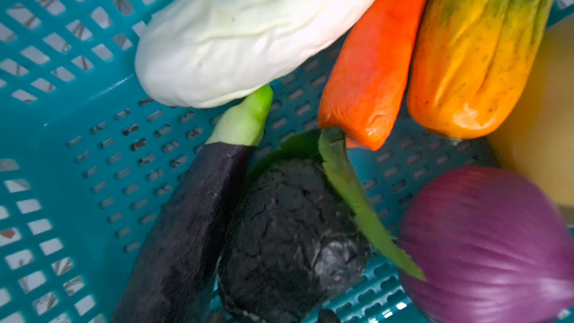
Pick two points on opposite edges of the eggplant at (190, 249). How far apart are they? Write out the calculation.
True span ≈ 3.0 cm
Endpoints: (150, 232), (217, 261)
Apparent span = √((217 - 150)² + (261 - 232)²) = 73 px
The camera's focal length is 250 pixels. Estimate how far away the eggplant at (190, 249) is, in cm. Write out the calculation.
Distance from the camera = focal length × true span / apparent span = 250 × 3.0 / 73 = 10.3 cm
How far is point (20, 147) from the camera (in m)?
0.123
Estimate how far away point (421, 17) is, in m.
0.116
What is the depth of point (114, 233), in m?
0.138
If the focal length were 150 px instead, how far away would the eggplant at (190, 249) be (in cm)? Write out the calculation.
Distance from the camera = focal length × true span / apparent span = 150 × 3.0 / 73 = 6.2 cm
